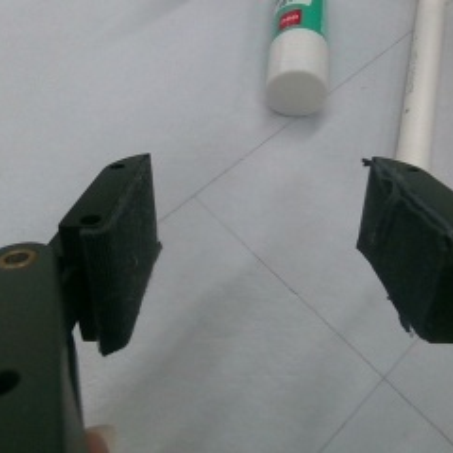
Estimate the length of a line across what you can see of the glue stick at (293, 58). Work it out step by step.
Real size ≈ 2.4 cm
Opposite edges: (268, 58), (327, 58)
Apparent size = 327 - 268 = 59 px
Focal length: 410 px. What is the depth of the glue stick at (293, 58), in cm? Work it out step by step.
Distance from the camera = focal length × real size / apparent size = 410 × 2.4 / 59 = 16.7 cm
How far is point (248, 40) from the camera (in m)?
0.205
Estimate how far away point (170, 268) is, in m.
0.146
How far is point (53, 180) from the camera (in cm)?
16.5
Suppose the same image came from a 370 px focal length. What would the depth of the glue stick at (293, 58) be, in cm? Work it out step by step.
Distance from the camera = focal length × real size / apparent size = 370 × 2.4 / 59 = 15.1 cm
